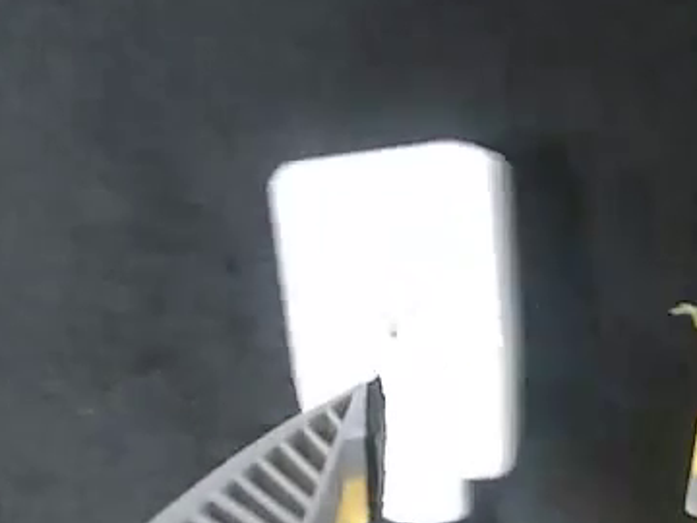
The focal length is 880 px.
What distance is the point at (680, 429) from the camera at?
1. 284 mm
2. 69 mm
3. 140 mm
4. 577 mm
3
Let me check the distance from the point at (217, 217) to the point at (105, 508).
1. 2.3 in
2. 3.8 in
1
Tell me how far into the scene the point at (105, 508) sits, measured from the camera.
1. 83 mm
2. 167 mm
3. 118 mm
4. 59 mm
2
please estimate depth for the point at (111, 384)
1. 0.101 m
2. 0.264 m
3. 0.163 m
3
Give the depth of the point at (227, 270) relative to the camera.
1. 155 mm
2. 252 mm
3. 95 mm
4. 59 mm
1
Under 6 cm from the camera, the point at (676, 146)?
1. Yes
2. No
2
